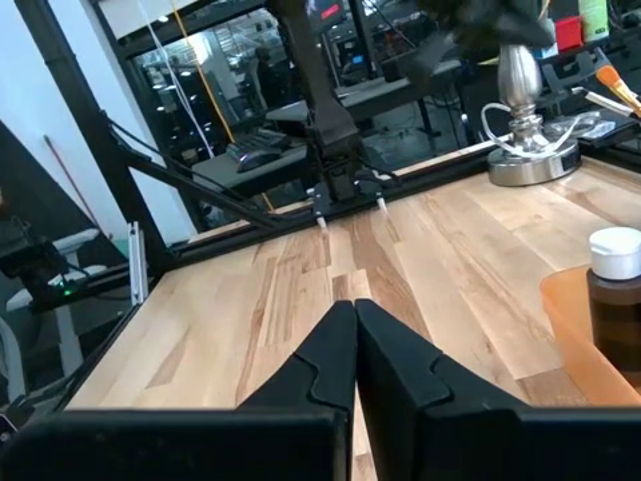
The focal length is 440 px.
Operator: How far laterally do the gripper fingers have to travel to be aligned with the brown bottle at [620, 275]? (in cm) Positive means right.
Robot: +16.2
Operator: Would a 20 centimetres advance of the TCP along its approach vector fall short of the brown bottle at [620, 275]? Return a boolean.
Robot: false
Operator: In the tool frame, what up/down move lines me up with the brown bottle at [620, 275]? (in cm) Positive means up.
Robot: -5.0
